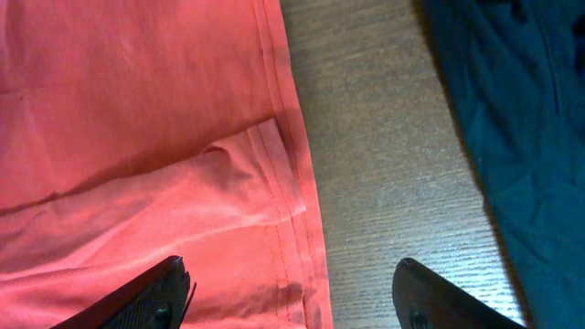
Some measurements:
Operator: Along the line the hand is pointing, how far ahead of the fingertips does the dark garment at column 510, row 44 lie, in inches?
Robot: 3 inches
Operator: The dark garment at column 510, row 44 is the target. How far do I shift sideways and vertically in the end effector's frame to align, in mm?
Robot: right 100 millimetres, up 65 millimetres
